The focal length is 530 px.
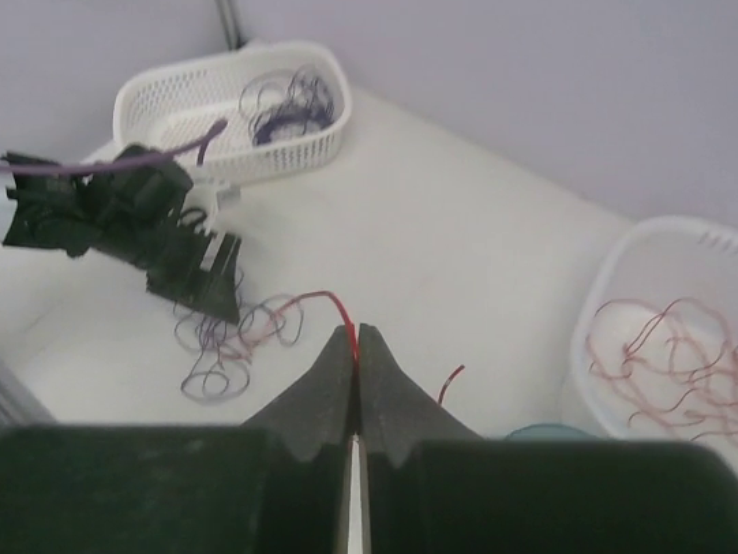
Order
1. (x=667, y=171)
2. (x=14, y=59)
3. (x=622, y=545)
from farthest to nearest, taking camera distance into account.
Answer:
(x=14, y=59)
(x=667, y=171)
(x=622, y=545)

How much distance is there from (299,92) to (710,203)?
0.643 m

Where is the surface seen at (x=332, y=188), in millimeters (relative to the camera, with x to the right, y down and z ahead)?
(-57, -136, 827)

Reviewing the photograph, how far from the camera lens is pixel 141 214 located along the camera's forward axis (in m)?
0.521

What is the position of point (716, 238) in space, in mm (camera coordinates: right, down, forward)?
(390, -44, 600)

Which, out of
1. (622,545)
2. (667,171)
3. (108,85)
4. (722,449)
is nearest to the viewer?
(622,545)

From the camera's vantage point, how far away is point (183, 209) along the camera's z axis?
0.590 metres

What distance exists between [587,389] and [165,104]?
786 mm

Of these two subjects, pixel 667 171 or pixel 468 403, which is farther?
pixel 667 171

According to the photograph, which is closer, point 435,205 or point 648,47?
point 648,47

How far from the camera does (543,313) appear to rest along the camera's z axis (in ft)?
2.302

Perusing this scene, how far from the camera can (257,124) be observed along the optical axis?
897mm

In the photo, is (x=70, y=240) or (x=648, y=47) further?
(x=648, y=47)

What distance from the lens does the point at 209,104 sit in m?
0.919

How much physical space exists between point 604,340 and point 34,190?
0.646m

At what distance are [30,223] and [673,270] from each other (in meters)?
0.683

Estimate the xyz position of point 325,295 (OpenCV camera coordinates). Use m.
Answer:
(-0.059, 0.025, 0.720)

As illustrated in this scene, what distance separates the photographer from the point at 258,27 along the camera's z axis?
1019 millimetres

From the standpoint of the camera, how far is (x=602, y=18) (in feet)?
2.021

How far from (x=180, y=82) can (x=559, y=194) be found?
64.2 centimetres

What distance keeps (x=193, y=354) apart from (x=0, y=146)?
48.4 cm

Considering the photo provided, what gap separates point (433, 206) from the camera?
80.6cm

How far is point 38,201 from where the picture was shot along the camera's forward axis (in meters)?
0.452
